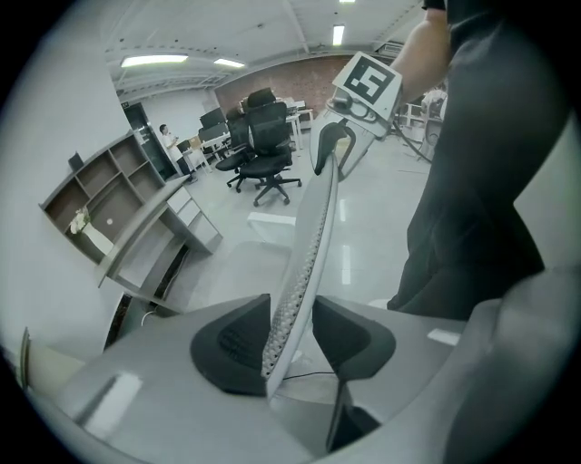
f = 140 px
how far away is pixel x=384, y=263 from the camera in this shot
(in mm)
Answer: 908 mm.
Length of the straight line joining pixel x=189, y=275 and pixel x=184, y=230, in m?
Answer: 0.481 m.
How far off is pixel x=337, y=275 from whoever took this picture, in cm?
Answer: 93.2 cm.
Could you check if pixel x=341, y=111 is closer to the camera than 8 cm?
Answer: Nope.
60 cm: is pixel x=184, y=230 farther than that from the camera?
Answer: Yep.
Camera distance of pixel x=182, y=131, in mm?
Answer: 3019 mm.
